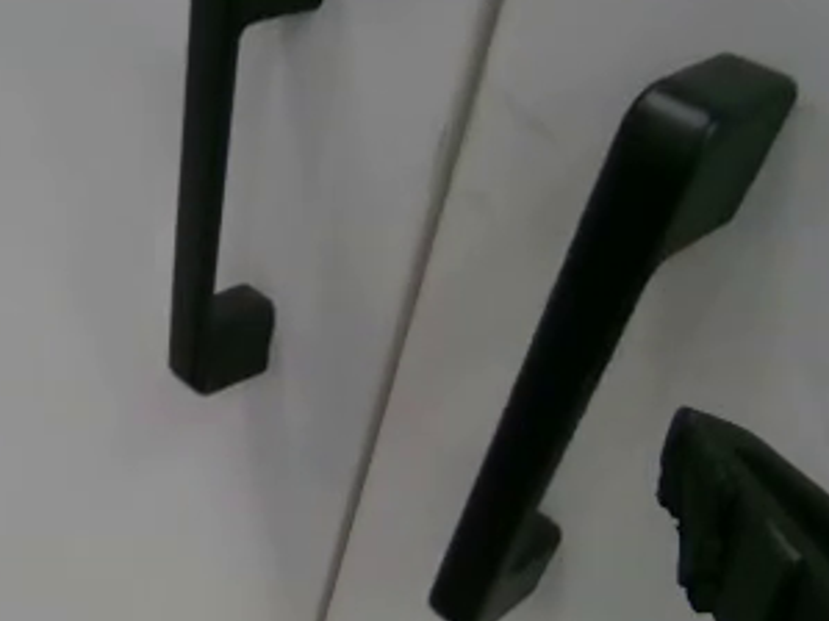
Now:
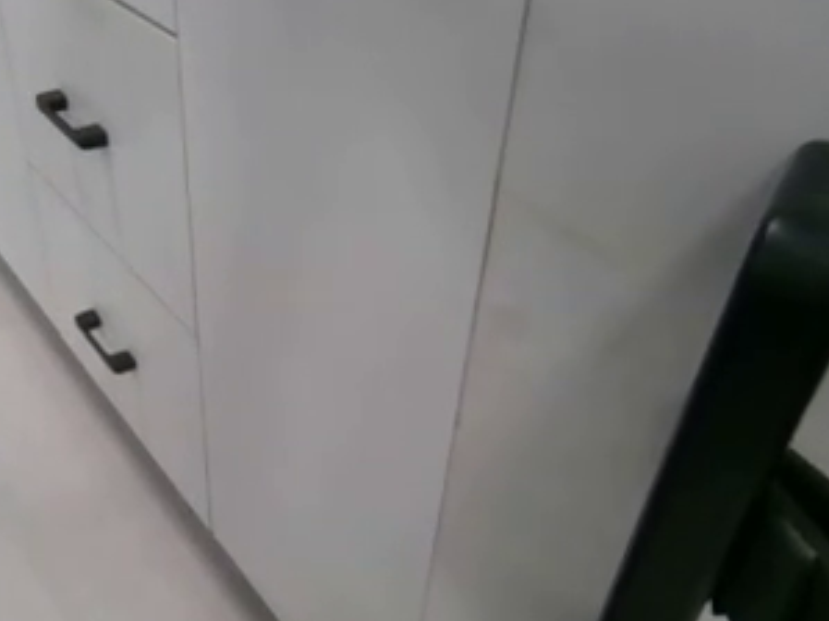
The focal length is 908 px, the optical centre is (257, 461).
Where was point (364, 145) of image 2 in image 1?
out of view
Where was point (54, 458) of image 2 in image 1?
out of view
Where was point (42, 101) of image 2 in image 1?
out of view
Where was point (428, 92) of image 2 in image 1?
out of view
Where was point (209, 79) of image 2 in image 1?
out of view
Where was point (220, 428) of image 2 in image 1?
out of view
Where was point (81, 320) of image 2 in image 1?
out of view
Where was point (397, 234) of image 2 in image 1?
out of view
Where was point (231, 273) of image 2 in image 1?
out of view
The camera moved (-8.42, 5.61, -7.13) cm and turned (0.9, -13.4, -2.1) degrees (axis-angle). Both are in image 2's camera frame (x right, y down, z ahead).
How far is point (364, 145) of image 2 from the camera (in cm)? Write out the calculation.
Same point in image 1: out of view, so can't triangulate
Depth ~ 40.4 cm
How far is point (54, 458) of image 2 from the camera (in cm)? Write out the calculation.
Same point in image 1: out of view, so can't triangulate
Depth ~ 103.1 cm
